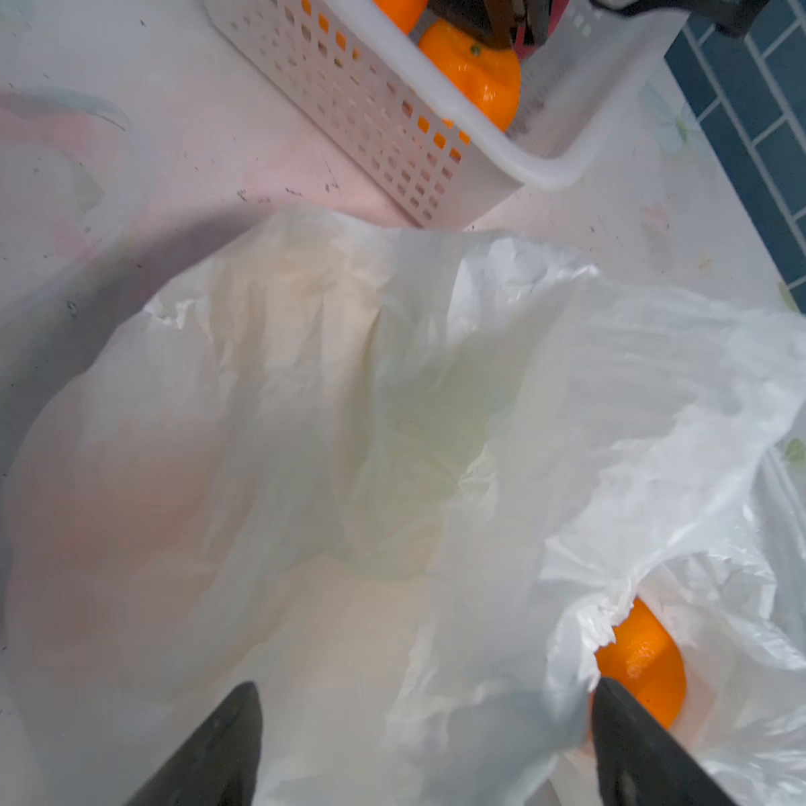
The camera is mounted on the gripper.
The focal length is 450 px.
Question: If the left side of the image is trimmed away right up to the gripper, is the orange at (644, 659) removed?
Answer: no

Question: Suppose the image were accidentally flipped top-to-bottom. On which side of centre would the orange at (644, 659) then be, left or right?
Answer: right

